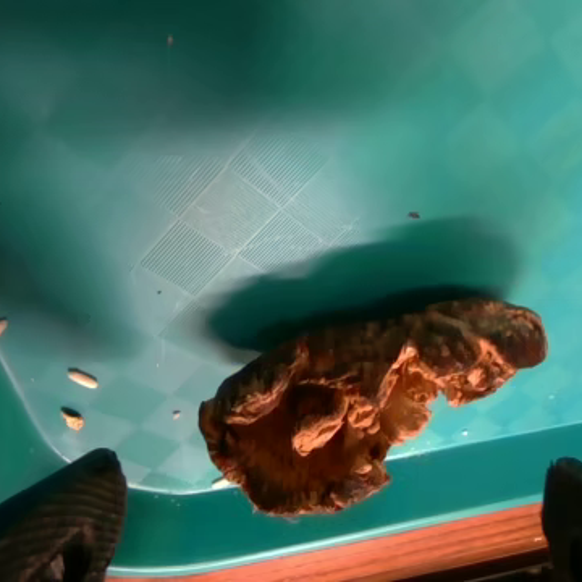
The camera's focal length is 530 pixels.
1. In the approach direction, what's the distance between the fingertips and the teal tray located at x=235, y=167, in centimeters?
~1.7 centimeters.
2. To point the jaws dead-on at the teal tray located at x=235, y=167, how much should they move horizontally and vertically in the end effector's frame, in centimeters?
Left: 1.6 centimeters and up: 5.2 centimeters.
